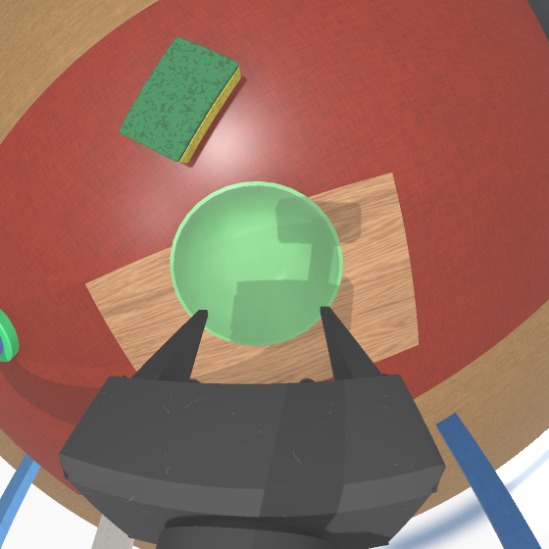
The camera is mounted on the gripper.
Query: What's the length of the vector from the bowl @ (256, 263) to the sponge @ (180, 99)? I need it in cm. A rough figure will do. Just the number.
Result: 16
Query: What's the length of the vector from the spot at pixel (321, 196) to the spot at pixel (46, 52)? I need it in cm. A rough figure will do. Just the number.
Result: 170
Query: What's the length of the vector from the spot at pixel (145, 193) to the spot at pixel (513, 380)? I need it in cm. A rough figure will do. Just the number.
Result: 283
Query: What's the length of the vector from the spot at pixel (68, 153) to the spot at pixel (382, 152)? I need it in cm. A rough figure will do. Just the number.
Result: 31
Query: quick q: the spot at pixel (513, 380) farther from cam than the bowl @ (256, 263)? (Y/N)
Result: Y.
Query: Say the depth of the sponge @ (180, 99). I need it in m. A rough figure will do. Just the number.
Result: 0.18
